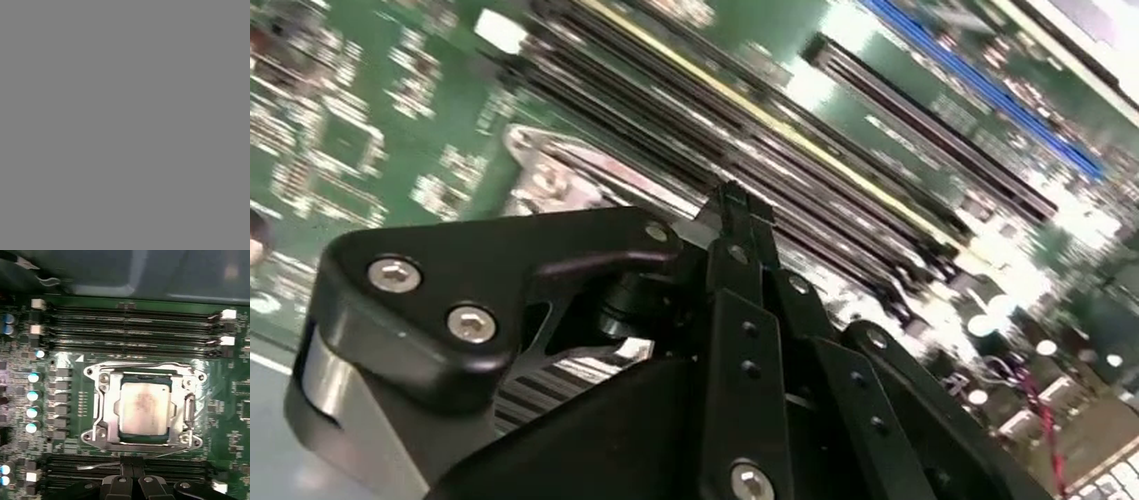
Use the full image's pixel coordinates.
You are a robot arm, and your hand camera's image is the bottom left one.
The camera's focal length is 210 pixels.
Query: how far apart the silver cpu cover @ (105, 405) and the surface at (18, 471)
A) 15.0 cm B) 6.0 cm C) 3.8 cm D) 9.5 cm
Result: D
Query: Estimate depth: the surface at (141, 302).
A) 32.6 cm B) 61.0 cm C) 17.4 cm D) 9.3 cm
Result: C
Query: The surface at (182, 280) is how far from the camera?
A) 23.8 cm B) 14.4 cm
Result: B
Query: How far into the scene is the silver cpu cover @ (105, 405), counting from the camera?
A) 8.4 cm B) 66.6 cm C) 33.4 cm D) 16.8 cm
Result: D
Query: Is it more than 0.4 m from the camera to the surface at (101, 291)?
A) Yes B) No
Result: B
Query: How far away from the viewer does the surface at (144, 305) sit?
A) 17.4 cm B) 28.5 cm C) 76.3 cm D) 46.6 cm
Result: A
